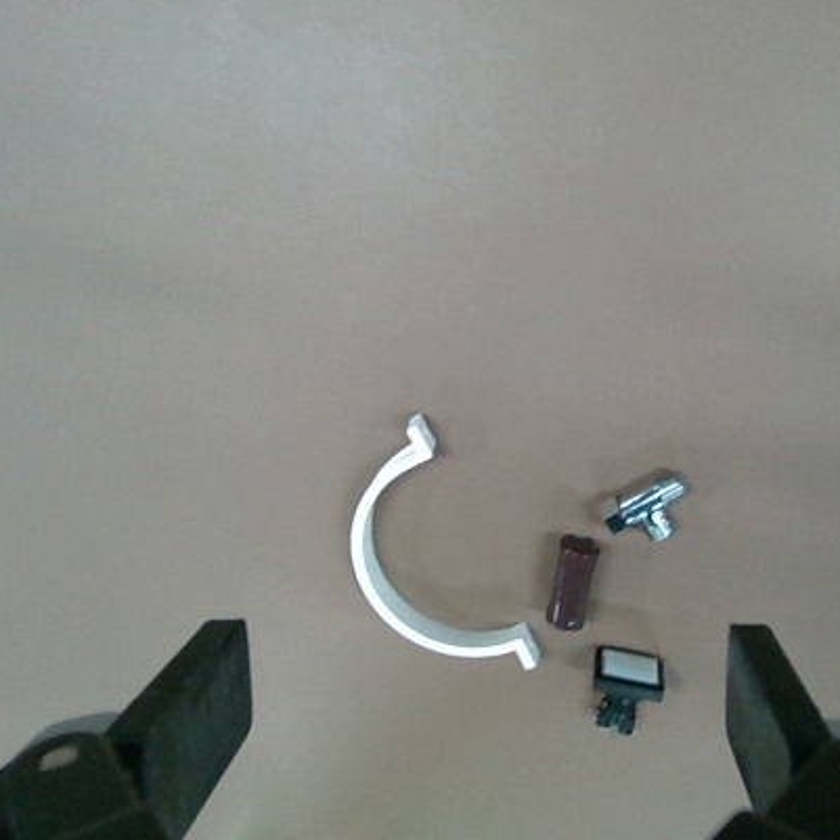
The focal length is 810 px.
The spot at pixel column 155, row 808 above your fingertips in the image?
no
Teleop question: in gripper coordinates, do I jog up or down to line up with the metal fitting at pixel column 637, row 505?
down
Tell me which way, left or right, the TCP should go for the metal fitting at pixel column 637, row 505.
right
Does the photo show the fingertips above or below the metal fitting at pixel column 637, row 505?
below
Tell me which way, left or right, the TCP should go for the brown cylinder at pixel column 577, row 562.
right
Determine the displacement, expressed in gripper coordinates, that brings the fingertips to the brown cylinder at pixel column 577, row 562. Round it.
4 centimeters to the right, 11 centimeters down, 38 centimeters forward
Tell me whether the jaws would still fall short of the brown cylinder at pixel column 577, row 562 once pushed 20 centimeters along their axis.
yes
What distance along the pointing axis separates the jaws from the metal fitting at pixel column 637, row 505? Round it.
38 centimeters
